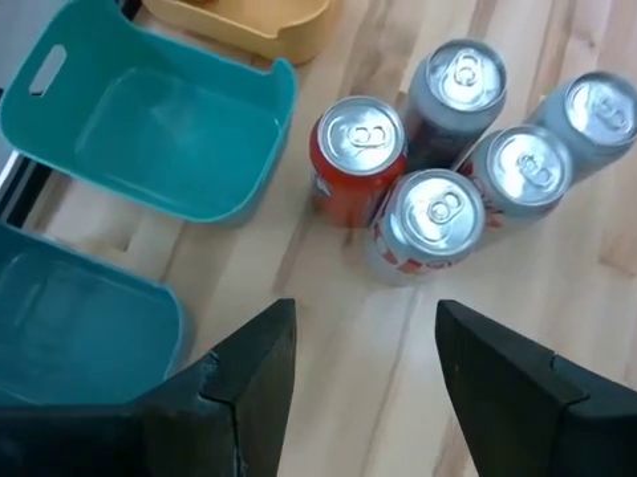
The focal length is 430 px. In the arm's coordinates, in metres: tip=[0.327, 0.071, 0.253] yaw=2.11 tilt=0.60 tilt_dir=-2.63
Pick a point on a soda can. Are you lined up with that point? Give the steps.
Soda can: at (358, 131)
Going straight down, the gripper lands at: (338, 343)
Error right in the picture ≈ 0.010 m
Error up in the picture ≈ 0.128 m
Picture right, in the arm's axes = (cos(yaw), sin(yaw)) = (cos(2.11), sin(2.11)) = (-0.513, 0.858)
Picture up, in the arm's axes = (-sin(yaw), cos(yaw)) = (-0.858, -0.513)
Move = error right * picture right + error up * picture up = 0.010 * (-0.513, 0.858) + 0.128 * (-0.858, -0.513) = (-0.115, -0.057) m
Target = tip + move = (0.327, 0.071) + (-0.115, -0.057) = (0.212, 0.014) m
Length of the move = sqrt((-0.115)^2 + (-0.057)^2) = 0.128 m
Lined up (within 0.02 m)? 0.128 >= 0.02, so no
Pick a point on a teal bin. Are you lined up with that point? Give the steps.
Teal bin: at (155, 119)
Going straight down, the gripper lands at: (338, 343)
Error right in the picture ≈ -0.168 m
Error up in the picture ≈ 0.203 m
Picture right, in the arm's axes = (cos(yaw), sin(yaw)) = (cos(2.11), sin(2.11)) = (-0.513, 0.858)
Picture up, in the arm's axes = (-sin(yaw), cos(yaw)) = (-0.858, -0.513)
Move = error right * picture right + error up * picture up = -0.168 * (-0.513, 0.858) + 0.203 * (-0.858, -0.513) = (-0.088, -0.248) m
Target = tip + move = (0.327, 0.071) + (-0.088, -0.248) = (0.239, -0.177) m
Length of the move = sqrt((-0.088)^2 + (-0.248)^2) = 0.263 m
Lined up (within 0.02 m)? 0.263 >= 0.02, so no
